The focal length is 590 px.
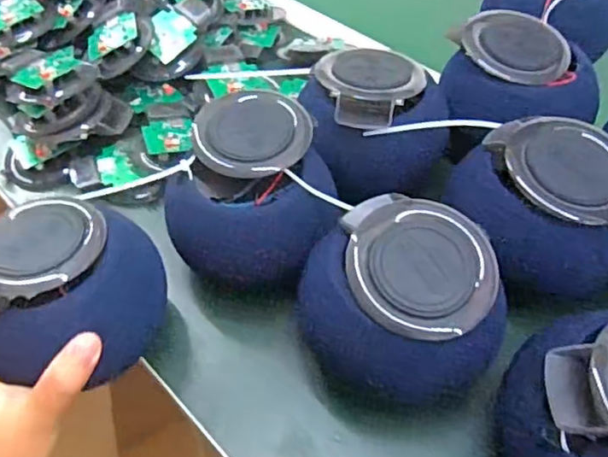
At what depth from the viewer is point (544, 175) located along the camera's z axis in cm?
42.5

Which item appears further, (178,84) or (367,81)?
(178,84)

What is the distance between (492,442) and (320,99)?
11.27 inches

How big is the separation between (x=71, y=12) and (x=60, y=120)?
15.7 cm

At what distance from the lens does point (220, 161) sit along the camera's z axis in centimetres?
43.7

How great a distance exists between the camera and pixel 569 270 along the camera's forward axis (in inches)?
17.04

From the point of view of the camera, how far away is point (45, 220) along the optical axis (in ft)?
1.29

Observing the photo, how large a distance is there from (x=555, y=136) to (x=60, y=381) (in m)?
0.37

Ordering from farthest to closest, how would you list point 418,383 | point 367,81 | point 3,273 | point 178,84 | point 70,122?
point 178,84 → point 70,122 → point 367,81 → point 418,383 → point 3,273

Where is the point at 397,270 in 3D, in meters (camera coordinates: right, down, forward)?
(0.057, 0.025, 0.375)

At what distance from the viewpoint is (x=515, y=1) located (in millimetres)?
647

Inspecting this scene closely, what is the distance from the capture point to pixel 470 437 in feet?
1.35

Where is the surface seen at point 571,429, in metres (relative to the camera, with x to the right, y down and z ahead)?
(0.141, 0.106, 0.332)

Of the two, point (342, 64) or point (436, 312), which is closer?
point (436, 312)

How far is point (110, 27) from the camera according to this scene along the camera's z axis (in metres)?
0.62

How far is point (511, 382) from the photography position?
0.41 m

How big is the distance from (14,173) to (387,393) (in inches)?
16.12

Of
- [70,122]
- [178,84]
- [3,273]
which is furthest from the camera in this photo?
[178,84]

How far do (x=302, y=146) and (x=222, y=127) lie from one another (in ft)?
0.21

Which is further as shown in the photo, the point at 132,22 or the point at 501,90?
the point at 132,22

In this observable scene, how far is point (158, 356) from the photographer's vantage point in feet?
1.48

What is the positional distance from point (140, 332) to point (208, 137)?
152 millimetres

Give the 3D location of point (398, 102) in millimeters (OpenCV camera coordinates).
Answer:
(76, -102, 483)
